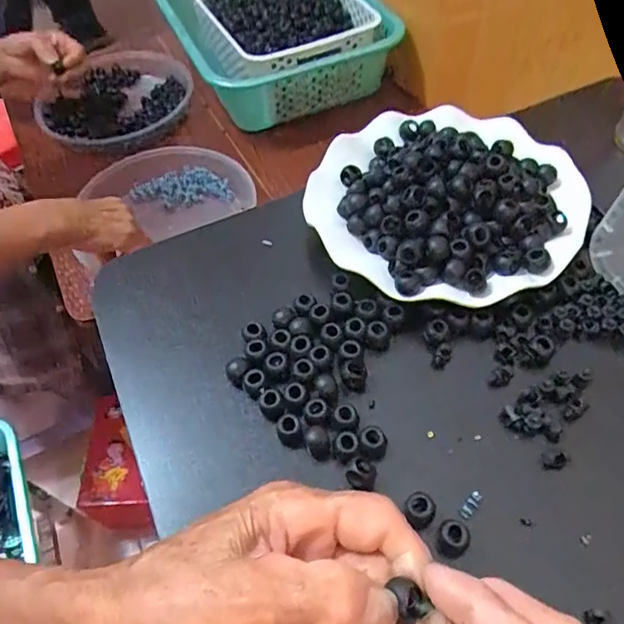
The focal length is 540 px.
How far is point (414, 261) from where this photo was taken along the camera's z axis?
32.2 cm

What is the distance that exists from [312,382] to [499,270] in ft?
0.432

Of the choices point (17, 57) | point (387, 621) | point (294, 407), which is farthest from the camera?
point (17, 57)

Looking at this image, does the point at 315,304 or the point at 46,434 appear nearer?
the point at 315,304

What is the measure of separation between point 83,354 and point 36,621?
0.674 metres

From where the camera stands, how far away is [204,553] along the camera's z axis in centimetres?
20.2

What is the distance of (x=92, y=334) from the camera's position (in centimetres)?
82.2

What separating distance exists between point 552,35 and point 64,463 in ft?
3.742

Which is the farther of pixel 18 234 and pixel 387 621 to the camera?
pixel 18 234

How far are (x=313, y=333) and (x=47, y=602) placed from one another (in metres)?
0.182

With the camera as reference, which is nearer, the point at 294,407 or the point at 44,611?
the point at 44,611

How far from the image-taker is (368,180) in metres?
0.369

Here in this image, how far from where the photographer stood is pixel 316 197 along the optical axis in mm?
365

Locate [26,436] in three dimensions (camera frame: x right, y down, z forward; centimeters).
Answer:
(-56.4, 24.7, 106.7)

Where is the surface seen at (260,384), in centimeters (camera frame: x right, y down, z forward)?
(-2.9, 4.2, 30.9)

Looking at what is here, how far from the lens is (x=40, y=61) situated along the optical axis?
2.468 feet

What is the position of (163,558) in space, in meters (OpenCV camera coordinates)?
(-0.057, 0.094, 0.206)

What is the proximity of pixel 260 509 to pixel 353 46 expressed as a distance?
0.651m

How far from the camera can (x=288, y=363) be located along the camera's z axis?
12.30 inches

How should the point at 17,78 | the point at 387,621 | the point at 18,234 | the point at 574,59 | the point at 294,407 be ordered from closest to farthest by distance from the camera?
the point at 387,621
the point at 294,407
the point at 18,234
the point at 574,59
the point at 17,78

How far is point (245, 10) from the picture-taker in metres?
0.723

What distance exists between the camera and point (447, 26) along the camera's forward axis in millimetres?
692

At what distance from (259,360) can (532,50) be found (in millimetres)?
604
